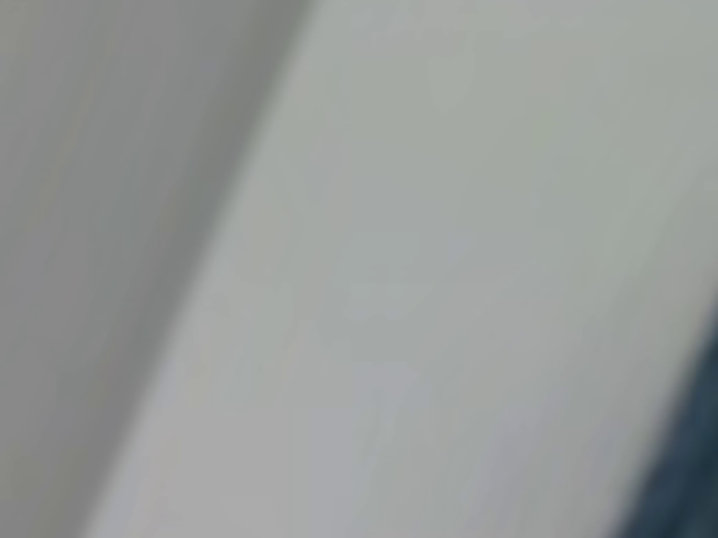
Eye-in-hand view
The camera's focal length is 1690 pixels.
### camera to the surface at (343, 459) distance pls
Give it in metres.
0.31 m, roughly.

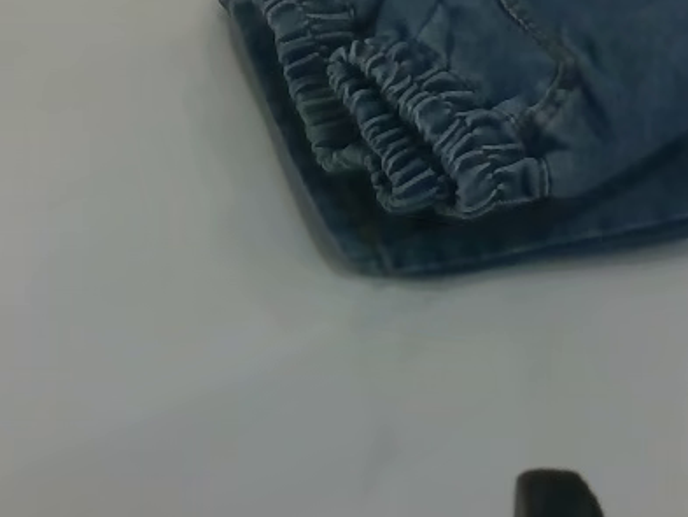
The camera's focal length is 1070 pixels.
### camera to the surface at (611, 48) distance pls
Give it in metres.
0.49 m, roughly.

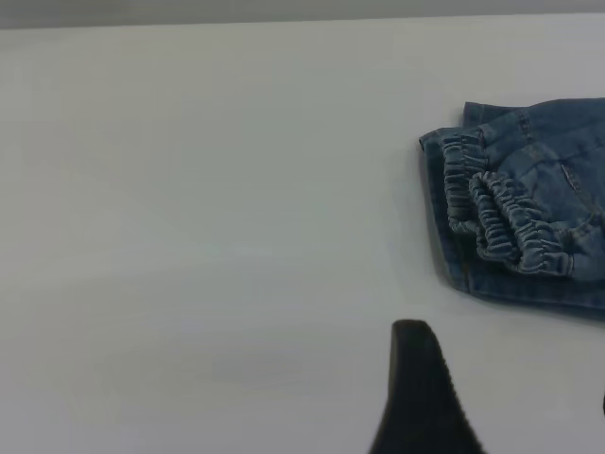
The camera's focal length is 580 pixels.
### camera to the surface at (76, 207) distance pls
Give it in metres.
0.52 m, roughly.

